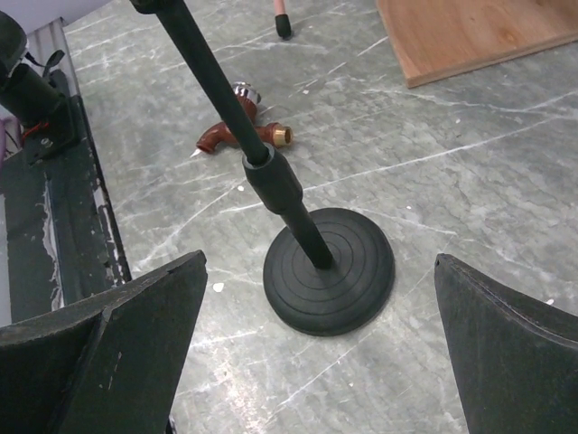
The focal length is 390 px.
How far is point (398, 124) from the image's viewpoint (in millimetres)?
387

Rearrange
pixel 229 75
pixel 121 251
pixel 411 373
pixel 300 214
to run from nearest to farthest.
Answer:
pixel 300 214 < pixel 411 373 < pixel 121 251 < pixel 229 75

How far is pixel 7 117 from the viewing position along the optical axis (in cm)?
62.4

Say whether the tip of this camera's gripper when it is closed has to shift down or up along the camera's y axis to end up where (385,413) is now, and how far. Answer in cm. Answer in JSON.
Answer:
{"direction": "down", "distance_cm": 11.6}

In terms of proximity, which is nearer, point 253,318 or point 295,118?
point 253,318

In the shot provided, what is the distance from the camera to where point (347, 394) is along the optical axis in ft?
0.902

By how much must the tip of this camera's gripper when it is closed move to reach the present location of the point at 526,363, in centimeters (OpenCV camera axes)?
(3.7, 1.1, -7.6)

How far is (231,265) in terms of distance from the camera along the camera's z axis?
1.198 feet

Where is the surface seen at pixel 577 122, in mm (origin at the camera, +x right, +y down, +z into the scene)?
(258, -85, 321)

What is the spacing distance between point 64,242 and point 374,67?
1.294 ft

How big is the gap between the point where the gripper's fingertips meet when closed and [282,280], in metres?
0.177

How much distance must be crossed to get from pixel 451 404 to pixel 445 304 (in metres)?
0.161

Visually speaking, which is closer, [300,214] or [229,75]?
[300,214]

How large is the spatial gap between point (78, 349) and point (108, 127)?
1.720 ft

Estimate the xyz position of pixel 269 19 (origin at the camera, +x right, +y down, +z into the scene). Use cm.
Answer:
(-2.7, -28.3, 56.4)

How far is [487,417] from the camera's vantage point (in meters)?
0.093

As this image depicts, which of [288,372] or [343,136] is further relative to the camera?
[343,136]

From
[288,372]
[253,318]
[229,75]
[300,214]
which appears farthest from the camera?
[229,75]

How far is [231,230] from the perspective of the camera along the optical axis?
0.386 m

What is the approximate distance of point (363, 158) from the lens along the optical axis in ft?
1.244

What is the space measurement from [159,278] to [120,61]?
61.6cm

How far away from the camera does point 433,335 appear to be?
27.5 centimetres

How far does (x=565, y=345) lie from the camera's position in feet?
0.201

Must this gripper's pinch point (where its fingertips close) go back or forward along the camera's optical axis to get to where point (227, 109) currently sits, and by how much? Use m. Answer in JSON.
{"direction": "forward", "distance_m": 0.030}

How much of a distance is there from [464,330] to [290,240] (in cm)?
23.5

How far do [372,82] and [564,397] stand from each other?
0.414m

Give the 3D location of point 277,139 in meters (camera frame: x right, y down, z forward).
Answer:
(-0.011, -0.079, 0.405)
